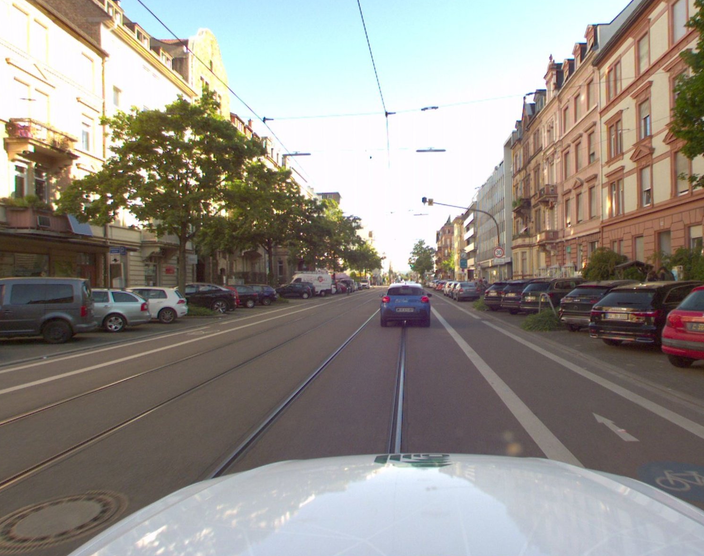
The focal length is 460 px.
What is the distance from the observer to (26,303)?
13.3 m

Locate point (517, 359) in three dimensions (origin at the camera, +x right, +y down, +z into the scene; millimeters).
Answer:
(3330, 1596, 8782)

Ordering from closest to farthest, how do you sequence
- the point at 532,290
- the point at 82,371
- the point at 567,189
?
the point at 82,371
the point at 532,290
the point at 567,189

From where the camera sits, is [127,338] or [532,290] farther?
[532,290]

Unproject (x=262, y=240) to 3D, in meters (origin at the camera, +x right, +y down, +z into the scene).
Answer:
(-6.53, -2.81, 35.95)

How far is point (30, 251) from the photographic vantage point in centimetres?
2322

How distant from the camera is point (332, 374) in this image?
25.4 ft

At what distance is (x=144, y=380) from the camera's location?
25.7 feet

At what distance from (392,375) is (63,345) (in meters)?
10.2

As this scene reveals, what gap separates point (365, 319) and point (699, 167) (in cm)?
1570

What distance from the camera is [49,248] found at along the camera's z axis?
24.2m

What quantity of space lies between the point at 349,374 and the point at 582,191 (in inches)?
1169

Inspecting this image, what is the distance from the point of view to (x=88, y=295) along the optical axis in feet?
46.1

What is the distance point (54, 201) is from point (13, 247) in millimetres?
3238

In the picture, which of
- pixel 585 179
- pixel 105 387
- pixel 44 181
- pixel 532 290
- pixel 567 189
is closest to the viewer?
pixel 105 387

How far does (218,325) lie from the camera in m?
19.0

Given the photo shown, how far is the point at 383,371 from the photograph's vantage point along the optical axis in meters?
7.77

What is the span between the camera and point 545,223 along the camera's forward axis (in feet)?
131

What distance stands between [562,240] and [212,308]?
26576mm

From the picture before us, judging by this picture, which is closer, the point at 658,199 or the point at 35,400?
the point at 35,400

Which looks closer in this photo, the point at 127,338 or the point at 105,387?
the point at 105,387

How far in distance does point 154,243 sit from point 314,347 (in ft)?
77.7

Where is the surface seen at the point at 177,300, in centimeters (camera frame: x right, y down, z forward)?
(-697, 90, 1990)
